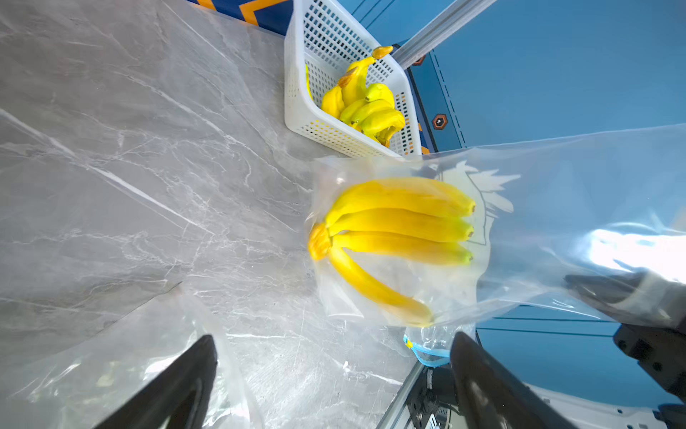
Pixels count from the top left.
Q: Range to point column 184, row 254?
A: 282 mm
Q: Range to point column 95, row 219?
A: 237 mm
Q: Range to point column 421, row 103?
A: 758 mm
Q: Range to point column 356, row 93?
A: 513 mm
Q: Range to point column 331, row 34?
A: 506 mm
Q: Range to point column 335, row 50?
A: 531 mm
